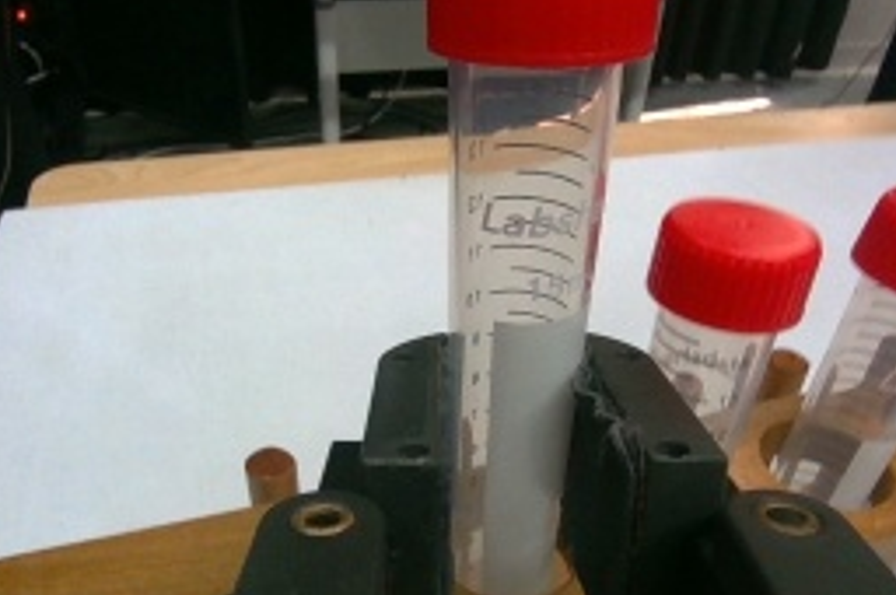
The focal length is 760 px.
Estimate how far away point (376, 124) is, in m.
1.992
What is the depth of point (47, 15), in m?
1.727
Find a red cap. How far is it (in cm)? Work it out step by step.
Position in the image: (733, 264)
Endpoints: (655, 246), (811, 285)
Size in pixels = sqrt((811 - 655)^2 + (285 - 246)^2) = 161 px
Actual size ≈ 2.0 cm
Depth = focal length * actual size / size in pixels = 760 * 2.0 / 161 = 9.4 cm
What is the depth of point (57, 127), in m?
1.596
